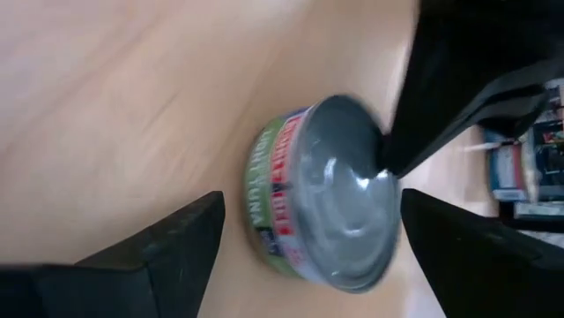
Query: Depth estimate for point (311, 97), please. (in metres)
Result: Approximately 0.165 metres
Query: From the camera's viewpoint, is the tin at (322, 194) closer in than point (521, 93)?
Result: Yep
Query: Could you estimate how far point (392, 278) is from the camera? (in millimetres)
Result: Approximately 205 millimetres
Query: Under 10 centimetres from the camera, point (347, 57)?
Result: Nope
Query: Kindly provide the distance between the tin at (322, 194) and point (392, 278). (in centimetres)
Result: Approximately 12.7 centimetres
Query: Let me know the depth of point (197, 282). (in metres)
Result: Approximately 0.084 metres
